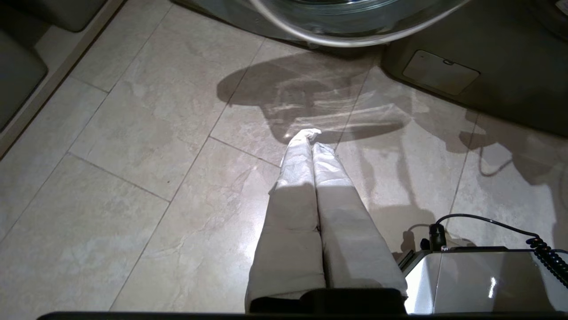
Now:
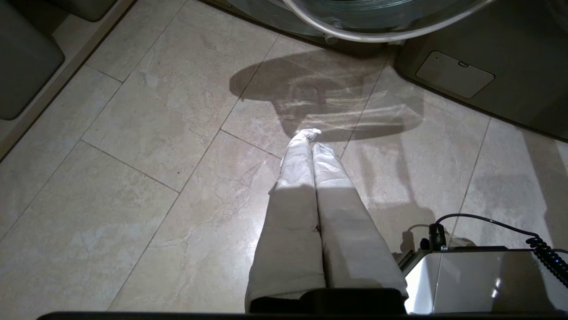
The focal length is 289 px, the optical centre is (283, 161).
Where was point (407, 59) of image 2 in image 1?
[393, 58]
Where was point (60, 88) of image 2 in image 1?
[45, 101]
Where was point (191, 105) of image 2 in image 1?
[179, 113]
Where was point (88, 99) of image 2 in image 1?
[73, 111]
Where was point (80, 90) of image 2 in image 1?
[65, 102]
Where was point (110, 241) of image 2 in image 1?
[101, 254]
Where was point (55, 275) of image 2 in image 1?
[46, 292]
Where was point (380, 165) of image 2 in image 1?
[370, 165]
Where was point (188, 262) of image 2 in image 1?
[181, 272]
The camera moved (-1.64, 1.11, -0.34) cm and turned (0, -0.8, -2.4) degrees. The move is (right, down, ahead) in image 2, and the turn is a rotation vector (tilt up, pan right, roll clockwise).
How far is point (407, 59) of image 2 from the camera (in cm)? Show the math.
Same point in image 1: (393, 58)
Lens distortion: small
Corrected for the turn = (393, 58) rotated by (0, 0.8, 2.4) degrees = (402, 62)
Disparity in x = 402 − 407 = -5 px, too small to triangulate
Estimated depth ≈ 78.2 cm
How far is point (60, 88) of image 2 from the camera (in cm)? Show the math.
Same point in image 1: (45, 101)
Lens distortion: small
Corrected for the turn = (45, 101) rotated by (0, 0.8, 2.4) degrees = (54, 92)
Disparity in x = 54 − 60 = -6 px, too small to triangulate
Estimated depth ≈ 84.5 cm
